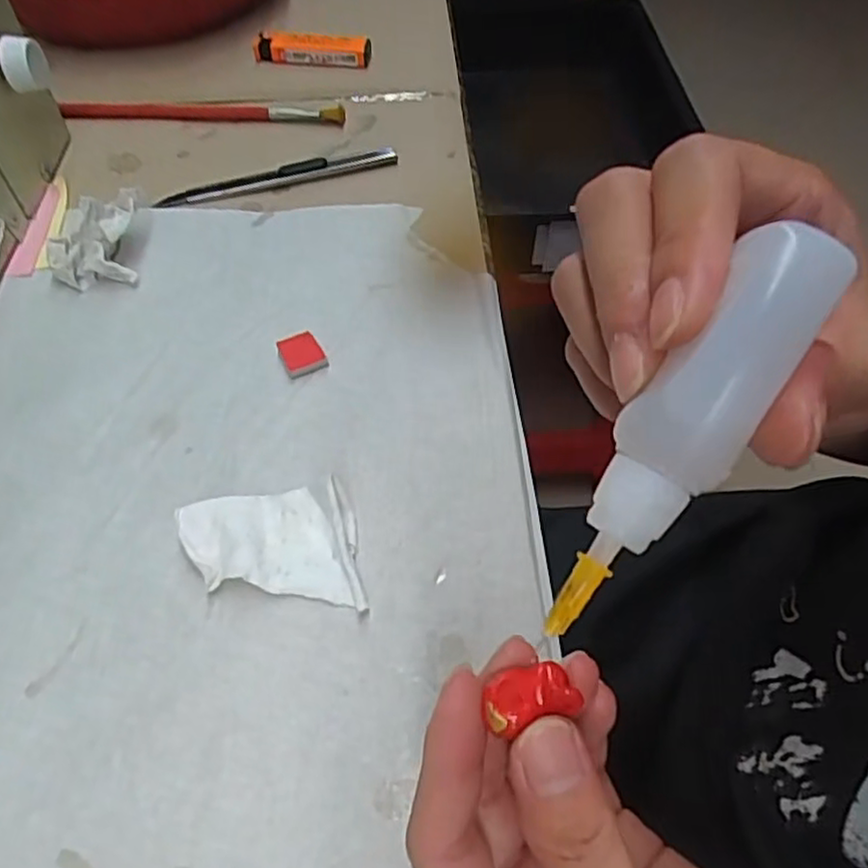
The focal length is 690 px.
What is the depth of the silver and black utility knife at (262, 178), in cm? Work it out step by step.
Opposite edges: (153, 205), (395, 152)
True size across the view ≈ 14.4 cm
Apparent size = sqrt((395 - 153)^2 + (205 - 152)^2) = 248 px
Distance = focal length * true size / apparent size = 690 * 14.4 / 248 = 40.1 cm
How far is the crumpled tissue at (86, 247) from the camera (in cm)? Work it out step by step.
Opposite edges: (83, 196), (83, 291)
True size across the view ≈ 4.8 cm
Apparent size = 291 - 196 = 95 px
Distance = focal length * true size / apparent size = 690 * 4.8 / 95 = 34.9 cm
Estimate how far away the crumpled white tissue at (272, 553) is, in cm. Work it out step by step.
Opposite edges: (179, 541), (357, 541)
True size across the view ≈ 6.7 cm
Apparent size = 357 - 179 = 178 px
Distance = focal length * true size / apparent size = 690 * 6.7 / 178 = 26.0 cm
